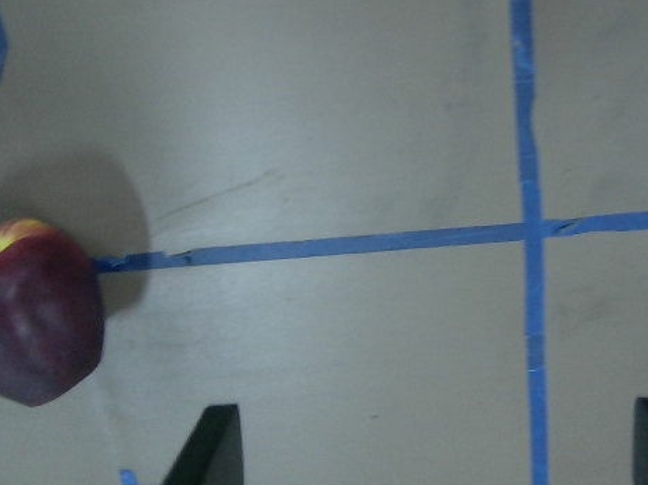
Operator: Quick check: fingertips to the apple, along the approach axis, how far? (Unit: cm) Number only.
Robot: 12
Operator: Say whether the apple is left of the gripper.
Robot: yes
